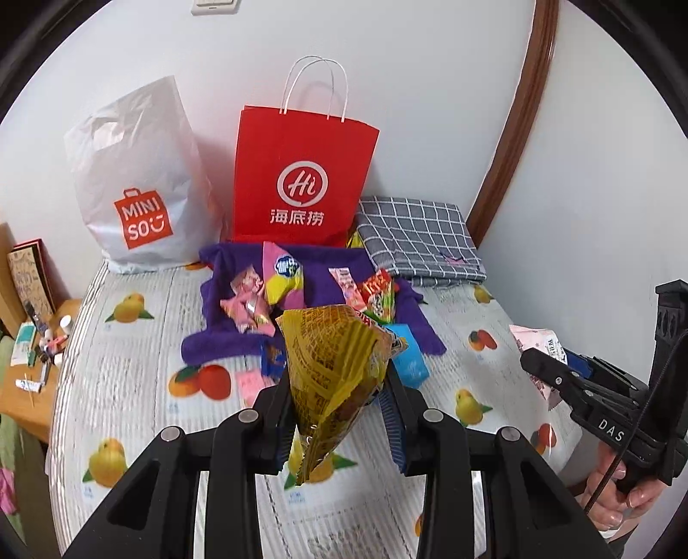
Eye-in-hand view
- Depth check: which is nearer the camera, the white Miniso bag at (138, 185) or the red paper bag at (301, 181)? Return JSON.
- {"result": "white Miniso bag"}
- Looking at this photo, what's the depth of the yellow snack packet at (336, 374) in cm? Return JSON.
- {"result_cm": 7.9}
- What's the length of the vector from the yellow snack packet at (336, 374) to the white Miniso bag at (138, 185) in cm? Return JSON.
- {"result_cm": 39.3}
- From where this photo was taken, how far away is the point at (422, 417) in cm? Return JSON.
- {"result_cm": 7.1}
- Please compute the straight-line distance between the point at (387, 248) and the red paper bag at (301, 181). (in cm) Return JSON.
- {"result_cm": 20.9}
